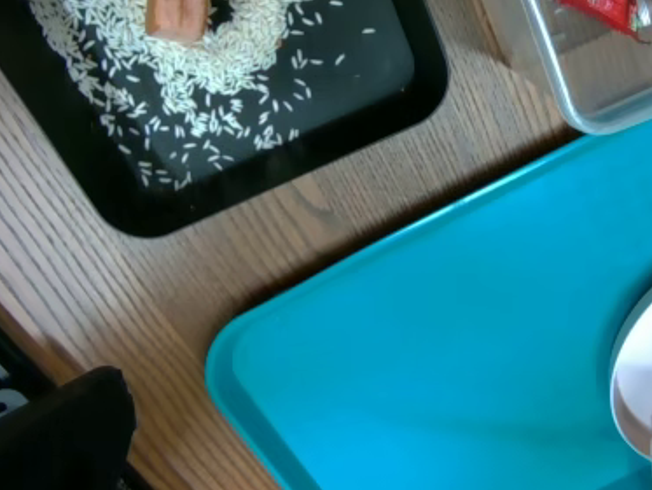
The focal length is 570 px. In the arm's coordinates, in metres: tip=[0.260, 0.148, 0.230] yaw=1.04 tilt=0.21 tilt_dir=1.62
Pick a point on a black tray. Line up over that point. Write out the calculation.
Black tray: at (352, 116)
Where the gripper would land: (328, 117)
Gap right in the image: about 0.013 m
Gap up in the image: about 0.000 m
Image right, in the arm's axes = (cos(yaw), sin(yaw)) = (cos(1.04), sin(1.04)) = (0.506, 0.862)
Image up, in the arm's axes = (-sin(yaw), cos(yaw)) = (-0.862, 0.506)
Move = gap right * image right + gap up * image up = 0.013 * (0.506, 0.862) + 0.000 * (-0.862, 0.506) = (0.007, 0.011) m
New position = tip + move = (0.260, 0.148) + (0.007, 0.011) = (0.267, 0.159) m
Distance to move = sqrt(0.007^2 + 0.011^2) = 0.013 m
Lined up before moving (within 0.02 m)? 0.013 < 0.02, so yes
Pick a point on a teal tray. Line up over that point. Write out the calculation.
Teal tray: at (406, 382)
Where the gripper would land: (328, 117)
Gap right in the image: about 0.046 m
Gap up in the image: about -0.183 m
Image right, in the arm's axes = (cos(yaw), sin(yaw)) = (cos(1.04), sin(1.04)) = (0.506, 0.862)
Image up, in the arm's axes = (-sin(yaw), cos(yaw)) = (-0.862, 0.506)
Move = gap right * image right + gap up * image up = 0.046 * (0.506, 0.862) + (-0.183) * (-0.862, 0.506) = (0.181, -0.053) m
New position = tip + move = (0.260, 0.148) + (0.181, -0.053) = (0.441, 0.095) m
Distance to move = sqrt(0.181^2 + (-0.053)^2) = 0.189 m
Lined up before moving (within 0.02 m)? 0.189 >= 0.02, so no
